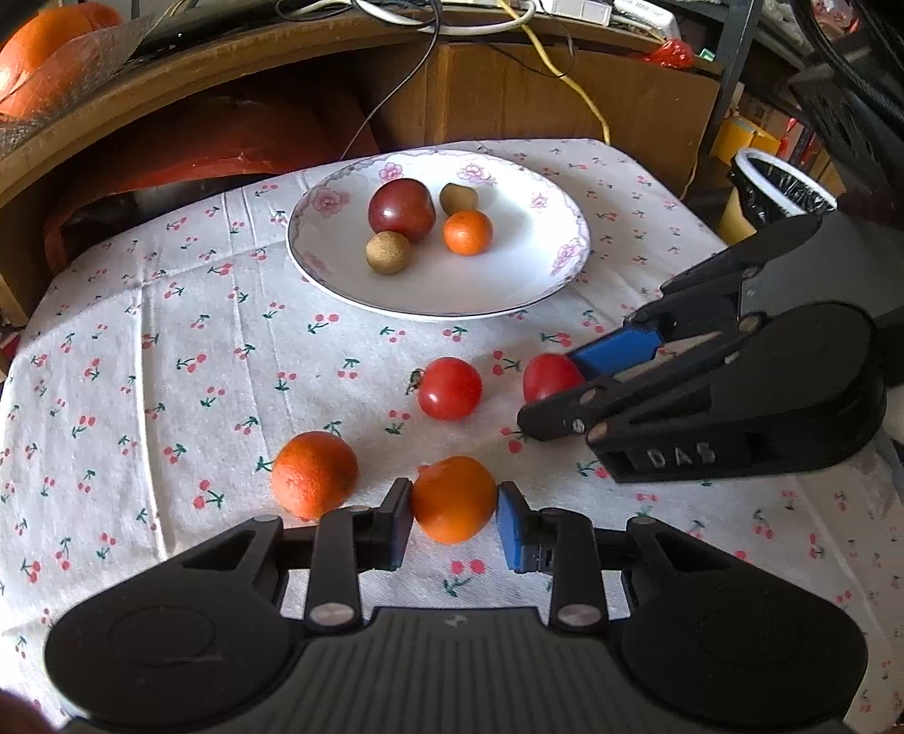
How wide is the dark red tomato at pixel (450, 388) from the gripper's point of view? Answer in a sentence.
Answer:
The real width of the dark red tomato at pixel (450, 388) is roughly 2.8 cm.
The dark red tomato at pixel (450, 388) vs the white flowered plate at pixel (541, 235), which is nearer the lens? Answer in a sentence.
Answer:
Of the white flowered plate at pixel (541, 235) and the dark red tomato at pixel (450, 388), the one nearer the lens is the dark red tomato.
